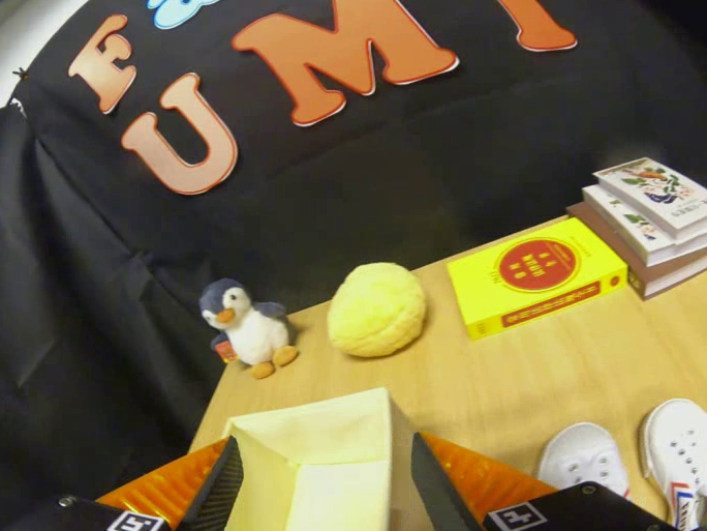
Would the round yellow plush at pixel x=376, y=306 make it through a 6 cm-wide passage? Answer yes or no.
no
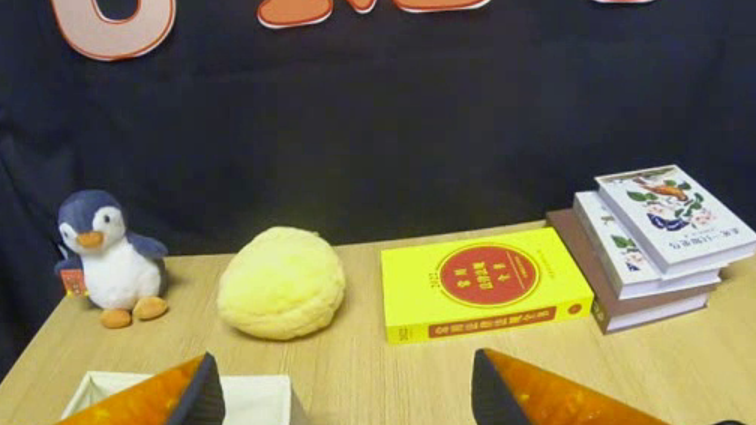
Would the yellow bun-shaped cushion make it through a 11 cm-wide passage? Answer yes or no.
no
